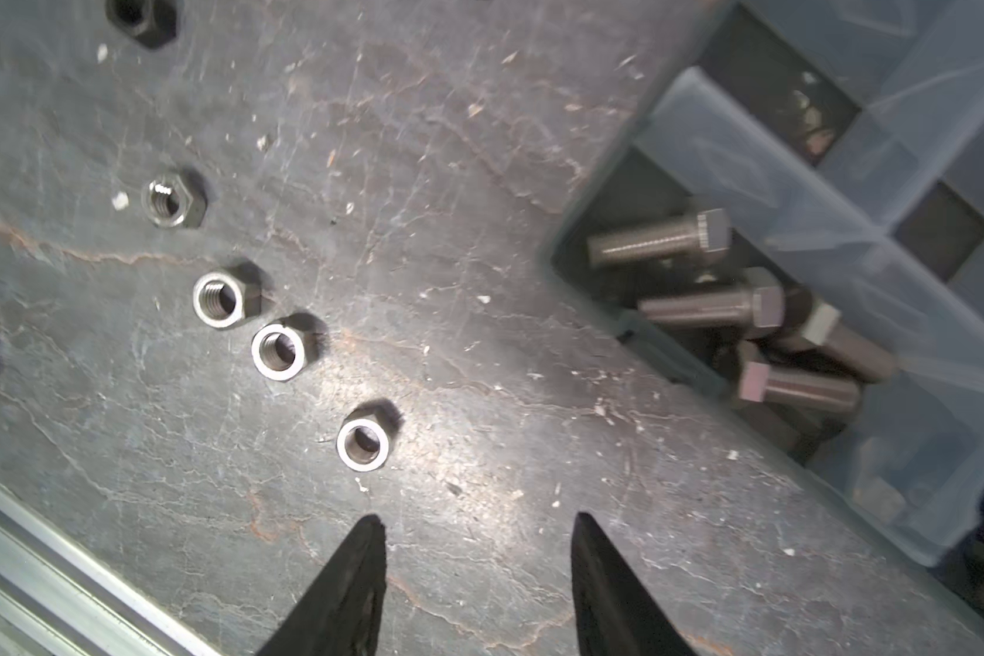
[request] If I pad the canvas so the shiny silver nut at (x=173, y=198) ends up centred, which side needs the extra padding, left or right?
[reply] Left.
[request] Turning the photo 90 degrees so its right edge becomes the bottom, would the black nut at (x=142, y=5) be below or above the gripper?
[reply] Above.
